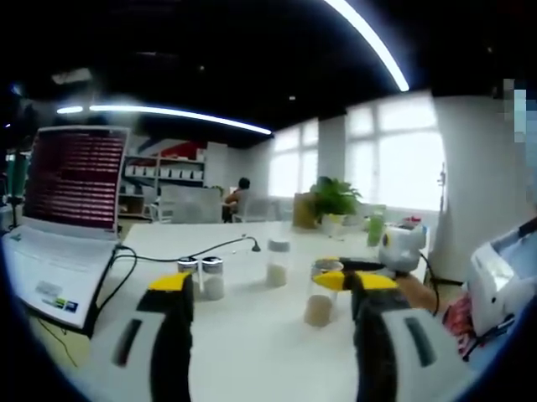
- If they were matching objects, which would take up more pixels in this wrist-camera shot, the seasoning bottle @ (278, 263) or the potted plant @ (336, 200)?
- The seasoning bottle.
- Applying a synthetic depth-of-field filter focused right near the lens, which would lose more detail, the seasoning bottle @ (278, 263) or the potted plant?
- The potted plant.
